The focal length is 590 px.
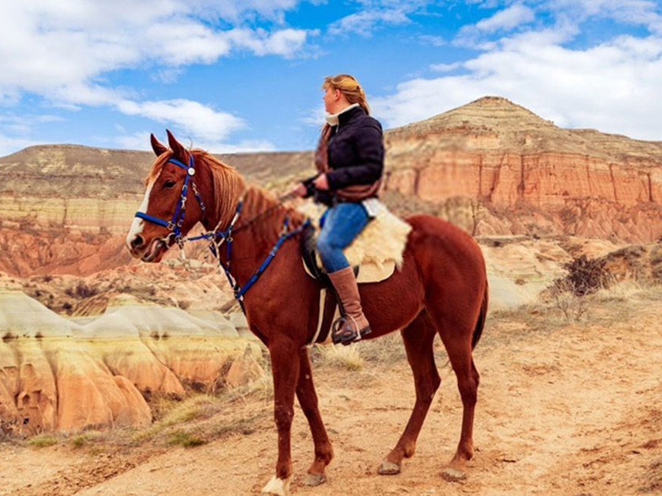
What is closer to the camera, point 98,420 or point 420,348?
point 420,348

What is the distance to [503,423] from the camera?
692 cm

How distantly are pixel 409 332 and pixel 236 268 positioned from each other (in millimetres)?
1982

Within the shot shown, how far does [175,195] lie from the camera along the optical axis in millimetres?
4724

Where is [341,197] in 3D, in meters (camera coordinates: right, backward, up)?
(0.07, -4.31, 0.37)

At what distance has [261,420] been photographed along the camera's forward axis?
767 centimetres

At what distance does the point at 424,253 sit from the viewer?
5.11 meters

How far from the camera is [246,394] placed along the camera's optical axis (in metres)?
9.37

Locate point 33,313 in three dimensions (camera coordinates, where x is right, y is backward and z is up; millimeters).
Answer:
(-17594, -35064, -3883)

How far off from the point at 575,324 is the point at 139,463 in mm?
8865

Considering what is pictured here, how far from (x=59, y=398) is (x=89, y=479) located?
29.2 meters

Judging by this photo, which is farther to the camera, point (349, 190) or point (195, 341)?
point (195, 341)

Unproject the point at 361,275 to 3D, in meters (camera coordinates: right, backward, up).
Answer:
(0.25, -4.82, -0.23)

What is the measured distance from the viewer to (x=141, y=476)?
6333 mm

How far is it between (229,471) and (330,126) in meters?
3.69

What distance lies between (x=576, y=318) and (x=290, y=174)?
9.74m

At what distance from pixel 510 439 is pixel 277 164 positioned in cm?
405

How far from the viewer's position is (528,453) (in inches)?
235

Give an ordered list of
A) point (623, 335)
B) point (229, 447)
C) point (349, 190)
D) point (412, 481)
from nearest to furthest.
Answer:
1. point (349, 190)
2. point (412, 481)
3. point (229, 447)
4. point (623, 335)

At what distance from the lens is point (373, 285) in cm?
488

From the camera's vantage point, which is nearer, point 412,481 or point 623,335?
point 412,481

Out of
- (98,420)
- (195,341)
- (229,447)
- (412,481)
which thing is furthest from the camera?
(195,341)

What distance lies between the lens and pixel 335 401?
8.13 m
